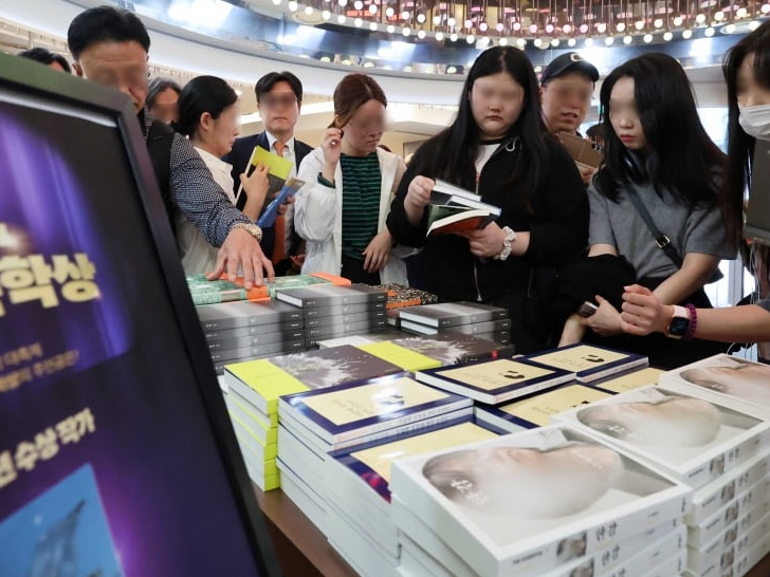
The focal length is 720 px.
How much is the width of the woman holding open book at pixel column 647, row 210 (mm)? About 346 mm.
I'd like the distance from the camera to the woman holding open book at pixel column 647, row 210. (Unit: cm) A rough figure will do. About 195 cm.
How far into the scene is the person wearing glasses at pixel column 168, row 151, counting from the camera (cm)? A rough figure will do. About 205 cm.
